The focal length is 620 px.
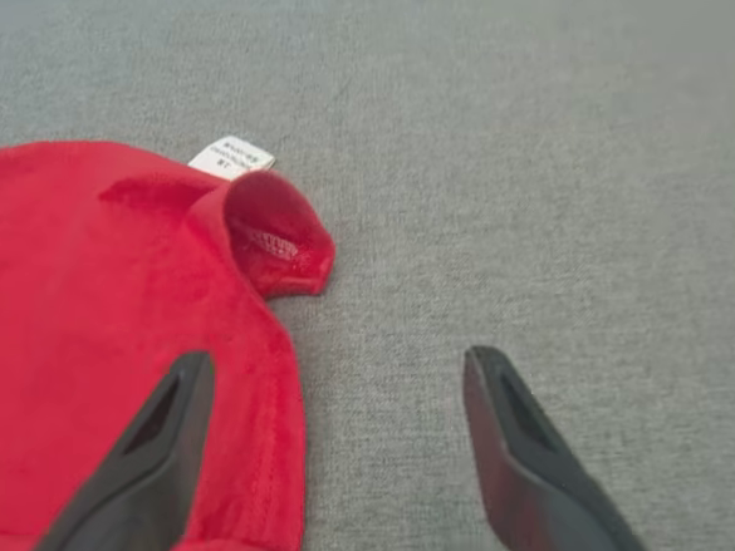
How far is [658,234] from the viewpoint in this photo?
0.20 m

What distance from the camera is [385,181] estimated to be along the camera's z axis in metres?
0.22

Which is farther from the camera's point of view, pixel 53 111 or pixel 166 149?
pixel 53 111

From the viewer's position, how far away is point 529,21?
26.5 cm

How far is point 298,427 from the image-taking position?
0.17 metres

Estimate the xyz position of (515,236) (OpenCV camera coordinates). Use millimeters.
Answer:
(47, -12, 203)

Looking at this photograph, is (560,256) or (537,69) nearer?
(560,256)

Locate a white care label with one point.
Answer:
(231, 156)

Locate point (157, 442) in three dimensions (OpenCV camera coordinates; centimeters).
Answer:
(-2.9, 2.3, 8.3)

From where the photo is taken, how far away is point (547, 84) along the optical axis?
24.0cm

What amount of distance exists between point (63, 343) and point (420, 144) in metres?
0.14

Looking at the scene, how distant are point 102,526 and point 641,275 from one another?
0.17 m

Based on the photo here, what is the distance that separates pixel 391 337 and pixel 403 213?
4.7 cm

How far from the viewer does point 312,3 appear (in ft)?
0.99

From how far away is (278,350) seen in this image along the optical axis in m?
0.18

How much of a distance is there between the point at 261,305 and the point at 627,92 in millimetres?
153

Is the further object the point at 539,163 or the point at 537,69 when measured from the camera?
the point at 537,69

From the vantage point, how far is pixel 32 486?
0.561 ft
